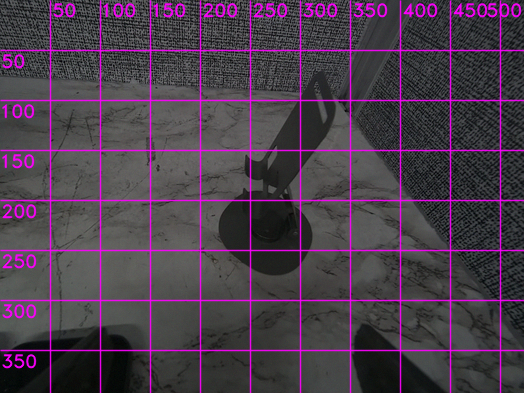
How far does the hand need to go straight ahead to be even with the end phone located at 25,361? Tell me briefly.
2.3 cm or so.

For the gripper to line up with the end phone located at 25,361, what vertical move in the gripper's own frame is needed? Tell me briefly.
I'd say 4.8 cm down.

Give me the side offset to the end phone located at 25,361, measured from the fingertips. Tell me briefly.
Probably 11.3 cm to the left.

